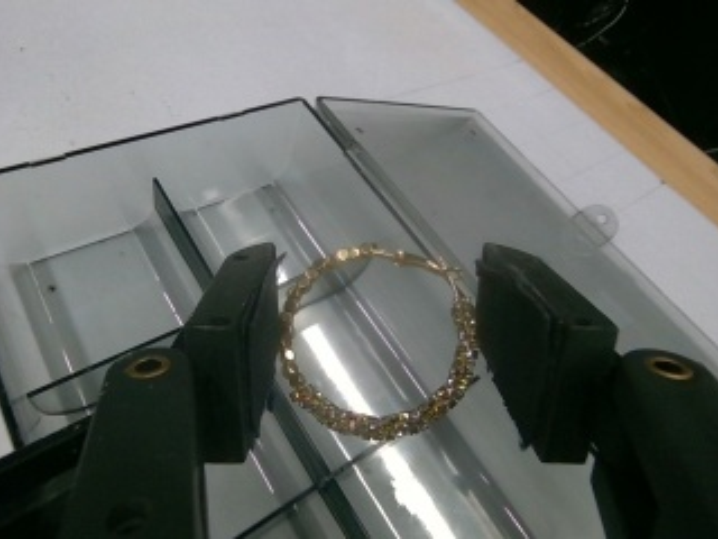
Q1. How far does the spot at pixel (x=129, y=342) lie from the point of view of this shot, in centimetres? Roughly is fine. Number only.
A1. 16

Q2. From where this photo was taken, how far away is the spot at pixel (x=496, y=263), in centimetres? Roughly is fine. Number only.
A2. 10

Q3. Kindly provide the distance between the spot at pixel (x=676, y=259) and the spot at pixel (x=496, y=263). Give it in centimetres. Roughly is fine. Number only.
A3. 21

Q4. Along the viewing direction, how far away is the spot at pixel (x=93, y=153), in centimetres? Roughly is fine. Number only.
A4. 15

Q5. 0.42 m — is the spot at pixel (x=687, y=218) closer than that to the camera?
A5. Yes

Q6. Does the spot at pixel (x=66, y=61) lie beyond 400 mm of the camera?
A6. No

